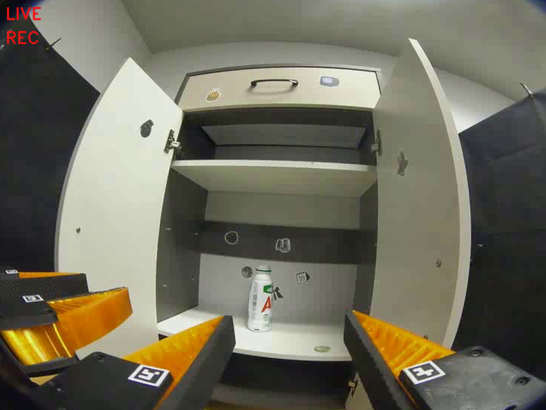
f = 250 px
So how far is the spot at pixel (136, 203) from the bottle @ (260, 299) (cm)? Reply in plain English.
The straight-line distance between the spot at pixel (136, 203) and the bottle @ (260, 299) is 37.2 cm.
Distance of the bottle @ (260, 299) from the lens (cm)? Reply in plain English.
The bottle @ (260, 299) appears at a camera distance of 53.3 cm.
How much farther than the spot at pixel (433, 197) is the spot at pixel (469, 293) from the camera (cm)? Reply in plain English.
The front-to-back separation from the spot at pixel (433, 197) back to the spot at pixel (469, 293) is 55.8 cm.
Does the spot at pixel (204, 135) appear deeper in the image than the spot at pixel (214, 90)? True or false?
True.
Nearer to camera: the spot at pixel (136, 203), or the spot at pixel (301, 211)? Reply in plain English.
When the spot at pixel (136, 203) and the spot at pixel (301, 211) are compared by distance to the camera, the closer is the spot at pixel (136, 203).
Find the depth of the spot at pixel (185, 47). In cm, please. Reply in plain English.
The distance between the lens and the spot at pixel (185, 47) is 173.1 cm.
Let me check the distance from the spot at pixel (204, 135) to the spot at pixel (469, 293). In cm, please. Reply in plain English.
The actual distance between the spot at pixel (204, 135) and the spot at pixel (469, 293) is close to 136.1 cm.
